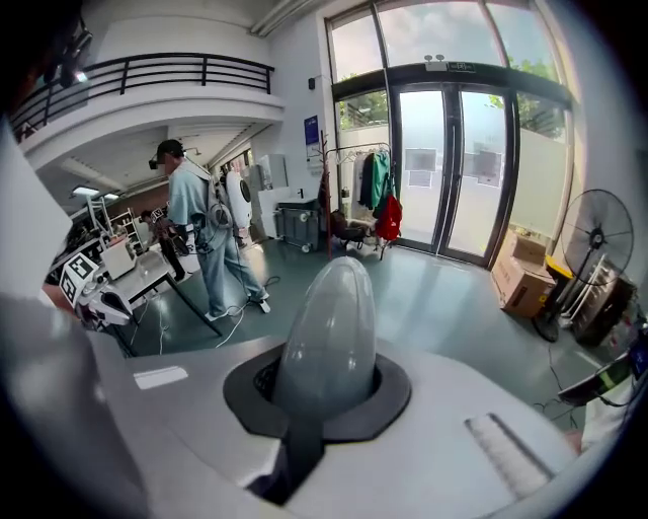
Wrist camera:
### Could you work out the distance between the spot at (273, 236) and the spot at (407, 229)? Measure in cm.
255.7 cm

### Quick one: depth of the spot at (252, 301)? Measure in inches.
59.6 in

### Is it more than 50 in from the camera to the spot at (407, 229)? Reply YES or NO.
YES

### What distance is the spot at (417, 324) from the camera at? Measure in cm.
112.7 cm

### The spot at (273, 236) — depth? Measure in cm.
315.0 cm

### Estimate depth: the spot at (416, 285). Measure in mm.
1560 mm

